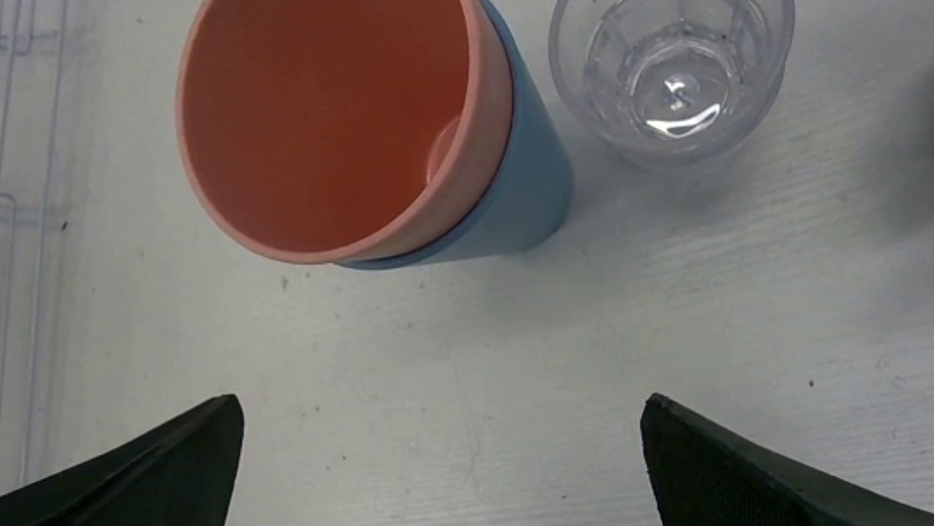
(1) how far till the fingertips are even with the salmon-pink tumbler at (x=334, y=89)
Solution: Roughly 11.6 cm.
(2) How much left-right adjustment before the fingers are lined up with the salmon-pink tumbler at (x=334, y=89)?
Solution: Looks like 3.4 cm to the left.
